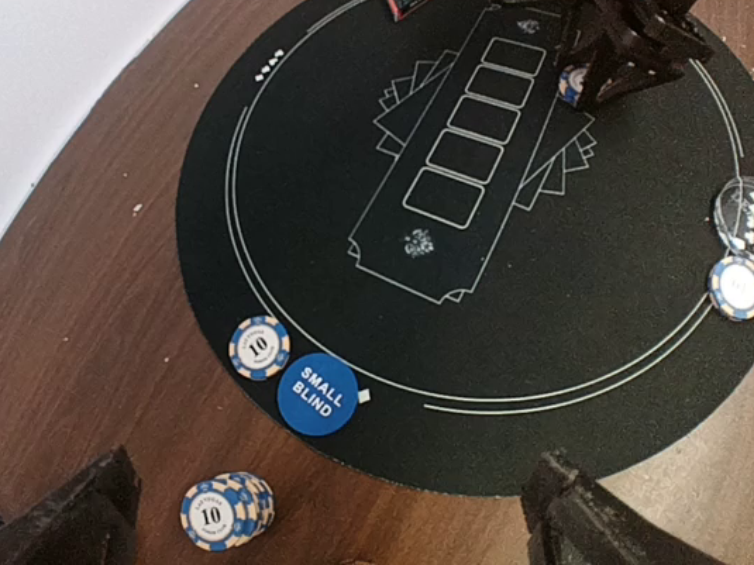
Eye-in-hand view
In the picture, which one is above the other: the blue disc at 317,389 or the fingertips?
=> the blue disc at 317,389
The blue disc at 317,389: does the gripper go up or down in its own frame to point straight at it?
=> down
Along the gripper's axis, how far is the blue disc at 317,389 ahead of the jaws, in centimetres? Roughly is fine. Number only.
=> 14
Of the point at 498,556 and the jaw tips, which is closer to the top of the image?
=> the jaw tips
